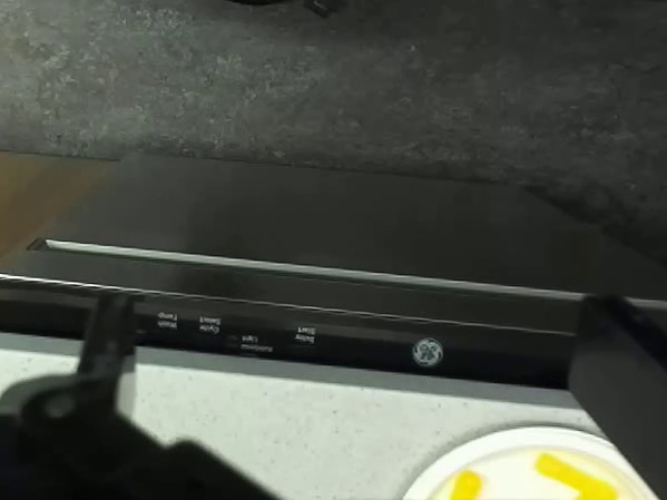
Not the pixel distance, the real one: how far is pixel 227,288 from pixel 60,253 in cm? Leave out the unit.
15.3

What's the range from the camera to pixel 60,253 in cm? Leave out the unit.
65.9

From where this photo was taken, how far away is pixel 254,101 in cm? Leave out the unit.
135.8

